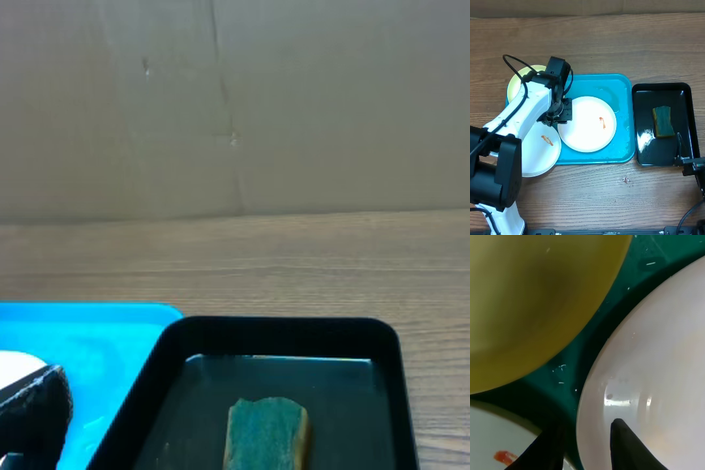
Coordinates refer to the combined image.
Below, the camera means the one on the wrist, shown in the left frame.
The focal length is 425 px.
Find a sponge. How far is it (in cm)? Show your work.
Pixel: (268, 435)
Endpoints: (226, 433), (307, 433)
Span in pixels = 307 − 226 = 81 px
Real span ≈ 5.1 cm
Depth = focal length × real span / span in pixels = 425 × 5.1 / 81 = 26.8 cm
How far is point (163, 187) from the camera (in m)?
0.654
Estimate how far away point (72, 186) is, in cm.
67.5
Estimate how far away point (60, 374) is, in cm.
9.3
